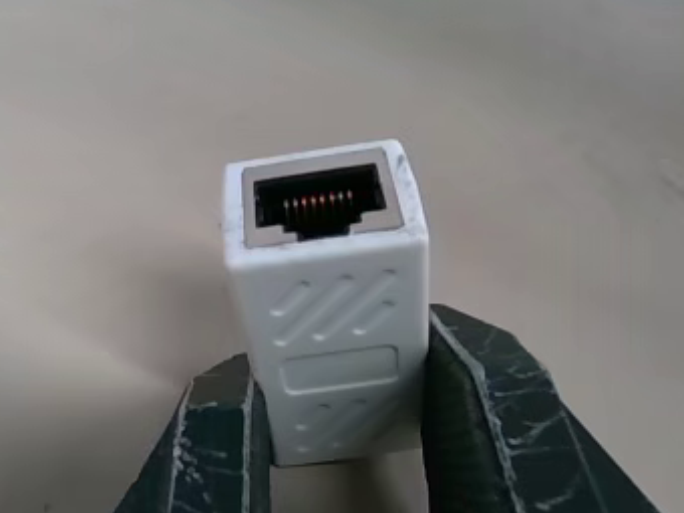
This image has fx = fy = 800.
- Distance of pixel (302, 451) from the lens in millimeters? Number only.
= 91
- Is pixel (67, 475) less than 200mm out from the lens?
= Yes
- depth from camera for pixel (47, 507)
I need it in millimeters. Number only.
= 87
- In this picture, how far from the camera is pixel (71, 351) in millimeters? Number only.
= 103
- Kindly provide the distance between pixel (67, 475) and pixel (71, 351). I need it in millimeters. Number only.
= 19
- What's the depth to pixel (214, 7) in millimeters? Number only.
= 168
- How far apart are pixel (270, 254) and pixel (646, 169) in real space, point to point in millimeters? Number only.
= 94
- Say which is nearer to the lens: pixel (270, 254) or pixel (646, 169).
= pixel (270, 254)
